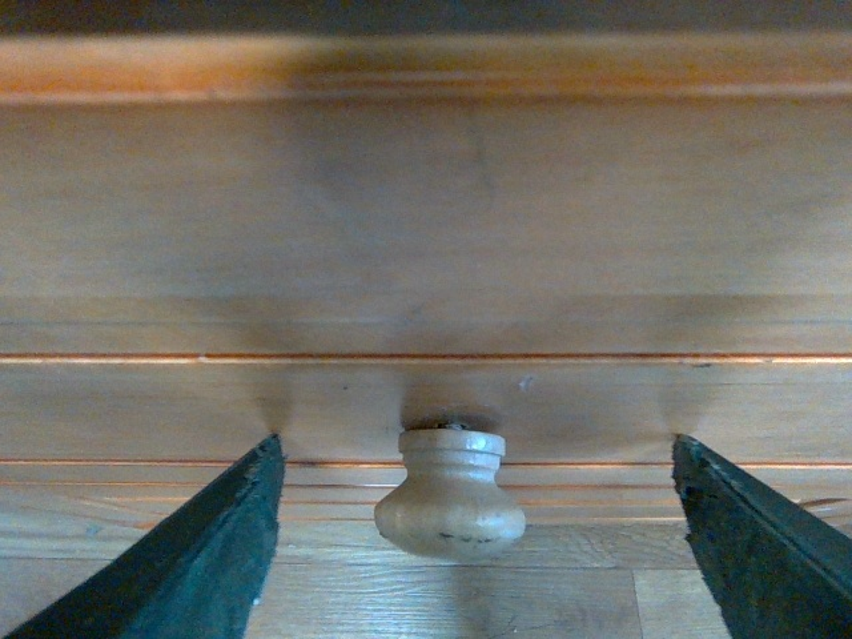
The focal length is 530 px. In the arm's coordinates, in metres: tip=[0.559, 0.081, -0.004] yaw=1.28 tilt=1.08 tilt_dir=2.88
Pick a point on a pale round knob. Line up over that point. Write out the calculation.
Pale round knob: pixel (451, 491)
Where the gripper would land: (468, 444)
Offset right in the picture ≈ -0.003 m
Offset up in the picture ≈ -0.011 m
Picture right, in the arm's axes = (cos(yaw), sin(yaw)) = (cos(1.28), sin(1.28)) = (0.287, 0.958)
Picture up, in the arm's axes = (-sin(yaw), cos(yaw)) = (-0.958, 0.287)
Move = offset right · picture right + offset up · picture up = -0.003 · (0.287, 0.958) + (-0.011) · (-0.958, 0.287) = (0.010, -0.006) m
New position = tip + move = (0.559, 0.081) + (0.010, -0.006) = (0.569, 0.075) m
Length of the move = √(0.010² + (-0.006)²) = 0.012 m
Lined up already (within 0.02 m)? 0.012 < 0.02, so yes
